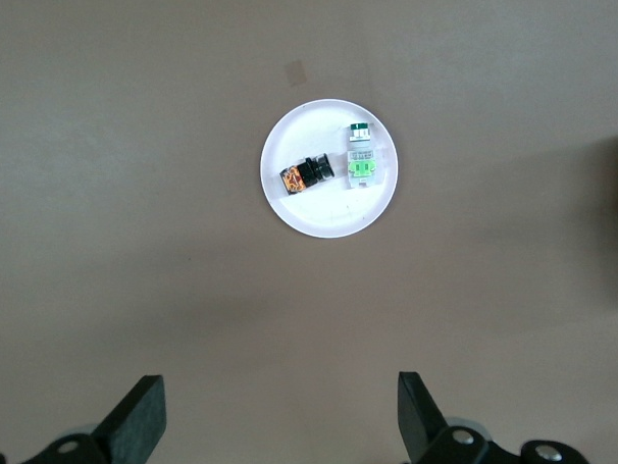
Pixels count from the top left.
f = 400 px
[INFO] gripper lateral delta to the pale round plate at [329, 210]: Right by 4 centimetres.
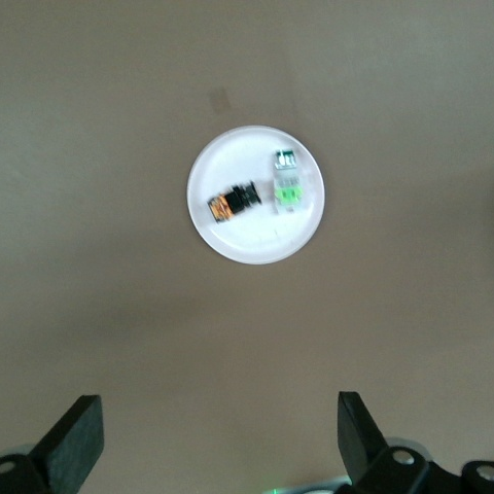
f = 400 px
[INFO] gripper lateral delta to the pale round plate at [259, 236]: Right by 3 centimetres.
